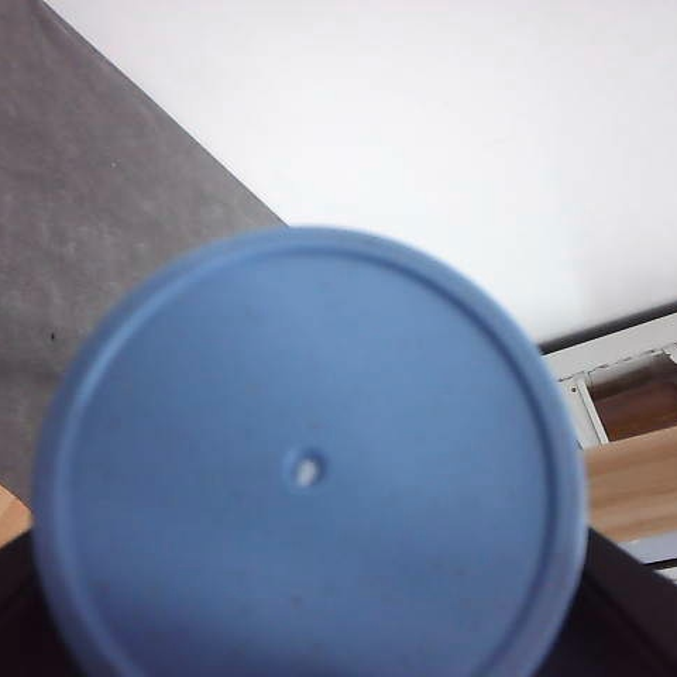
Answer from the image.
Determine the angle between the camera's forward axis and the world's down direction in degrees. 72
